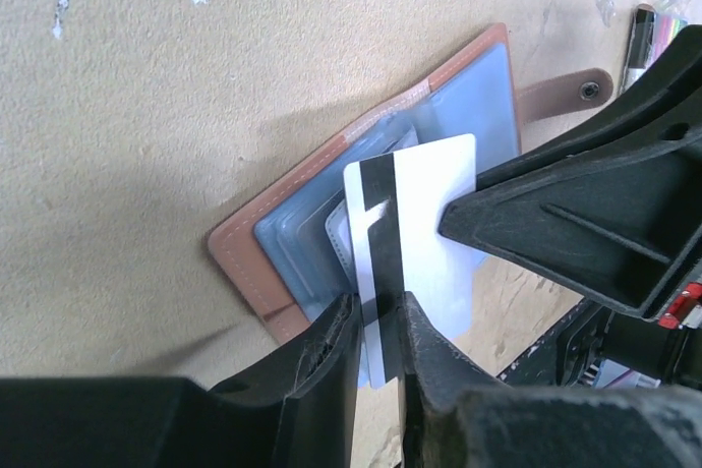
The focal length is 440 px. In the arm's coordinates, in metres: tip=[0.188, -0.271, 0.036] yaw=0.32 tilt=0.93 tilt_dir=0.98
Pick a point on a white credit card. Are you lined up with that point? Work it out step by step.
White credit card: pixel (425, 203)
Where the gripper would land if lowered straight down: (378, 301)
Gap right in the picture: about 0.018 m
Gap up in the picture: about 0.032 m
Picture right, in the arm's axes = (cos(yaw), sin(yaw)) = (cos(0.32), sin(0.32)) = (0.949, 0.315)
Picture up, in the arm's axes = (-sin(yaw), cos(yaw)) = (-0.315, 0.949)
Move = gap right * picture right + gap up * picture up = 0.018 * (0.949, 0.315) + 0.032 * (-0.315, 0.949) = (0.007, 0.036) m
New position = tip + move = (0.188, -0.271) + (0.007, 0.036) = (0.195, -0.235) m
Length of the move = sqrt(0.007^2 + 0.036^2) = 0.037 m
Lined up (within 0.02 m)? 0.037 >= 0.02, so no
